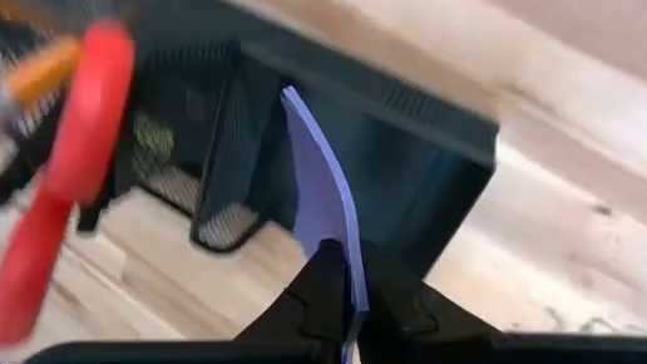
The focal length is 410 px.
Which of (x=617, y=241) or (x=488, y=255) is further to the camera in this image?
(x=488, y=255)

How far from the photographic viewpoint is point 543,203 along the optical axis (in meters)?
0.183

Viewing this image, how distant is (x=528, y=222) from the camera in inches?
7.44

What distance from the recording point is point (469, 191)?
19.2 centimetres

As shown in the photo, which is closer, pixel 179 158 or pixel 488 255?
pixel 488 255

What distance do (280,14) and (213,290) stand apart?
19.6 cm

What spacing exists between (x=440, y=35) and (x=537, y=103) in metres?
0.048

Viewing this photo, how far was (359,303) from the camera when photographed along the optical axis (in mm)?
86

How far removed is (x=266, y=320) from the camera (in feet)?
0.205

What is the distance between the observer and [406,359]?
0.062m

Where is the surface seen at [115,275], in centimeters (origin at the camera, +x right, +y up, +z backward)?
(-17.5, -7.9, -33.5)

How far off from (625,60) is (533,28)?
34mm

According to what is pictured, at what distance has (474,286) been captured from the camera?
212 mm

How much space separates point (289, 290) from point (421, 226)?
147mm

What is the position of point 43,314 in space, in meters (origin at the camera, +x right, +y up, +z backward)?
(-0.300, -0.141, -0.419)

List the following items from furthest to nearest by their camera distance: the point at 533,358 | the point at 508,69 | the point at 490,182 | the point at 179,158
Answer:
the point at 179,158
the point at 490,182
the point at 508,69
the point at 533,358

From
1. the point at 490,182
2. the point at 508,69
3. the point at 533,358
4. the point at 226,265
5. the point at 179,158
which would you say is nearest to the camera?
the point at 533,358

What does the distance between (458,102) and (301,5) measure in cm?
8.5

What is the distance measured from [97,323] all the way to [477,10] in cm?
40.9

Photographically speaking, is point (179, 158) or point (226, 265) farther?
point (226, 265)

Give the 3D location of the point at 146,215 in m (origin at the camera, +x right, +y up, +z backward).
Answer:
(-0.129, -0.024, -0.290)

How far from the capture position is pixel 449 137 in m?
0.148

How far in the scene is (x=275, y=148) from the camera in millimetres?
222
